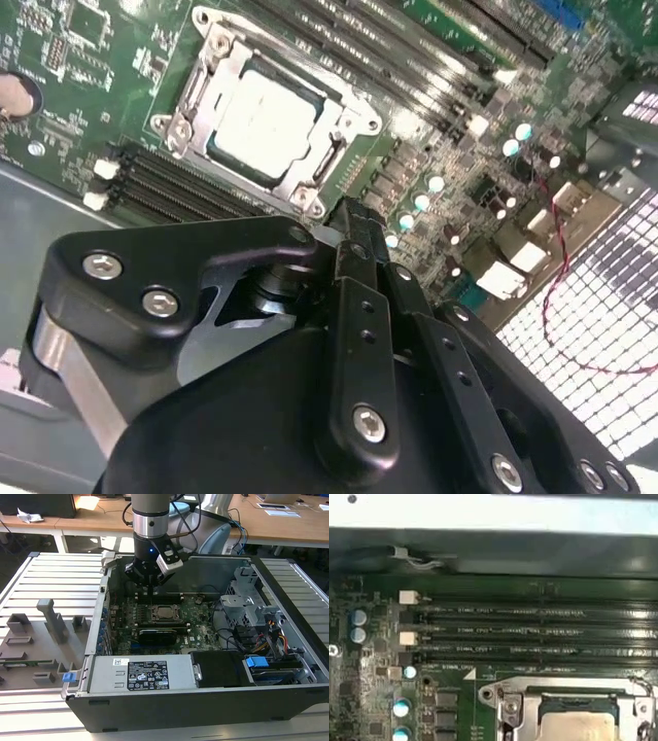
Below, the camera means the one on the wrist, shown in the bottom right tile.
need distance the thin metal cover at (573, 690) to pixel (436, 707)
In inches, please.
It comes to 2.9 in.

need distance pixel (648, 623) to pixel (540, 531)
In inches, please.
It comes to 6.6 in.

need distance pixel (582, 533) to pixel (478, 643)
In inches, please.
It comes to 5.9 in.

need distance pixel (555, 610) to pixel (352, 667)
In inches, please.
It comes to 4.4 in.

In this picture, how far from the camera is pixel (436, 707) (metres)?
Somewhere near 0.226 m.

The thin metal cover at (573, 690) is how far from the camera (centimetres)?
23.0 cm or so.

